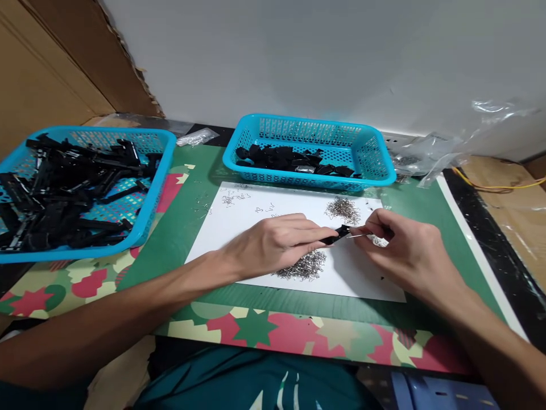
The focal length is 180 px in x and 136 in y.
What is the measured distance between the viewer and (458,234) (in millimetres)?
312

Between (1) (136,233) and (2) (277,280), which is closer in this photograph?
(1) (136,233)

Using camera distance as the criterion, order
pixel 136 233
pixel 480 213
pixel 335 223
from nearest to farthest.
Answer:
1. pixel 136 233
2. pixel 335 223
3. pixel 480 213

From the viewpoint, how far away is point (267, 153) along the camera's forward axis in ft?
0.990

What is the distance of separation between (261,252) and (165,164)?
0.222m

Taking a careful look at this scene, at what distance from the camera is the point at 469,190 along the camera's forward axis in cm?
37.1

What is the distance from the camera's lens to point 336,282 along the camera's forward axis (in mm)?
248

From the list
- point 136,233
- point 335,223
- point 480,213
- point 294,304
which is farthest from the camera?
point 480,213

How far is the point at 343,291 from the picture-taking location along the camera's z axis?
0.240 metres

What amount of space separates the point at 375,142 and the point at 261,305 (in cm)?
41.5

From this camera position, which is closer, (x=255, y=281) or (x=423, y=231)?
(x=423, y=231)

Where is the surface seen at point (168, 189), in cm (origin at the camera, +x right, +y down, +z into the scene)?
(-18.2, -3.6, 31.7)

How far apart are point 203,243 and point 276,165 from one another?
0.643 feet

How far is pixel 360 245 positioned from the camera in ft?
0.773

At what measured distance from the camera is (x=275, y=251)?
190 millimetres

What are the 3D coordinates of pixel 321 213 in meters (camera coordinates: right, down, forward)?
(0.083, 0.020, 0.311)

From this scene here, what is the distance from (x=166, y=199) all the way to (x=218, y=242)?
0.134 metres

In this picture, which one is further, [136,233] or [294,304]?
[294,304]

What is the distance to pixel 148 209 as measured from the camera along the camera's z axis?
224 millimetres

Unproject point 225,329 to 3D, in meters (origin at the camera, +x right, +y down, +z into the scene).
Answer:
(-0.054, 0.188, 0.210)

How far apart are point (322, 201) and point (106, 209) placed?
1.154 feet

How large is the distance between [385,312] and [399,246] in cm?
12.8

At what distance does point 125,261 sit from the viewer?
0.244 m
